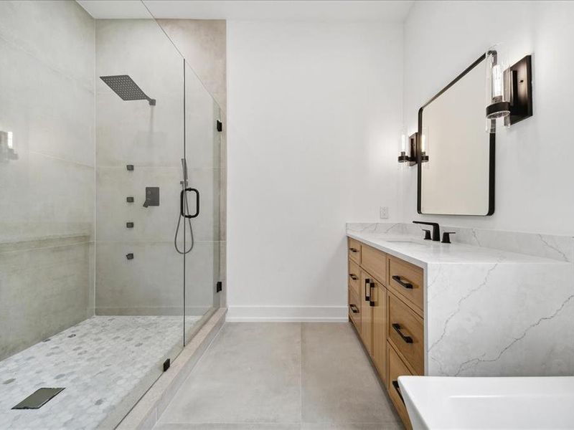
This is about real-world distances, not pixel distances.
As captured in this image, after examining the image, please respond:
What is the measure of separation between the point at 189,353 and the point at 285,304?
103 cm

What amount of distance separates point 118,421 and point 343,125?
260cm

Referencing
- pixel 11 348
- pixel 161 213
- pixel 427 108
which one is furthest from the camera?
pixel 427 108

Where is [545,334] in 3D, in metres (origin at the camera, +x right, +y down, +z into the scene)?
(0.91, 0.42, 0.92)

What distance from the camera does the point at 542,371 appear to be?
2.99 ft

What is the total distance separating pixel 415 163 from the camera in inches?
91.8

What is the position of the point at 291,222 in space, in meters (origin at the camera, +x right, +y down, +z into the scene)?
(0.05, 0.07, 2.62)

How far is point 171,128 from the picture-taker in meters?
1.85

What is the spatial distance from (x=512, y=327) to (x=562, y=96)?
3.00 feet

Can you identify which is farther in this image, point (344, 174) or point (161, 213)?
point (344, 174)

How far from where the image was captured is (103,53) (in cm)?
148

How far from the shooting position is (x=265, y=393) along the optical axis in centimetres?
153

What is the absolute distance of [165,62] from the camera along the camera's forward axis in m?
1.85

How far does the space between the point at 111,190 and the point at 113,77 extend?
0.61m

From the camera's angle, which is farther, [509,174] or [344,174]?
[344,174]

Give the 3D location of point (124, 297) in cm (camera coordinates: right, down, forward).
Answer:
(-97, 49, 164)

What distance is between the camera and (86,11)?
4.83ft

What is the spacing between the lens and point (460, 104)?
1652 mm

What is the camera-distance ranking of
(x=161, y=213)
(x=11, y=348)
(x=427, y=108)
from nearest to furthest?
1. (x=11, y=348)
2. (x=161, y=213)
3. (x=427, y=108)

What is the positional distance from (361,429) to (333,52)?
293 centimetres

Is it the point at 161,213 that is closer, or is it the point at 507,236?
the point at 507,236

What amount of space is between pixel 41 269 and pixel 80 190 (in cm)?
44

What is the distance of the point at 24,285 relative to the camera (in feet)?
4.23
